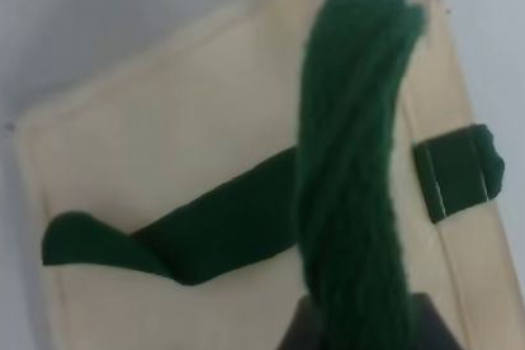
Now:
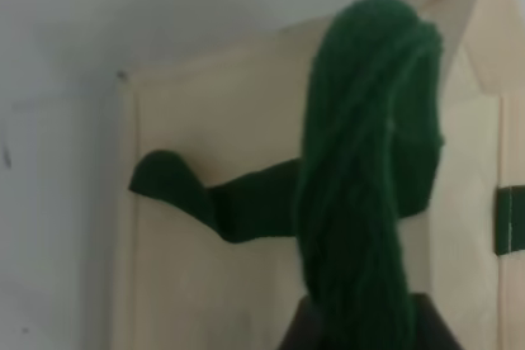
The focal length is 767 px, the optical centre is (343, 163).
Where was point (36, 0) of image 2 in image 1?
out of view
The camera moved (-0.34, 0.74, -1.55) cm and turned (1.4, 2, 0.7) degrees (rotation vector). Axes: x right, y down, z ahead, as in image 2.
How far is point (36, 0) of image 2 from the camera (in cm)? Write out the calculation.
Match in image 1: out of view, so can't triangulate
Estimated depth ≈ 48.1 cm
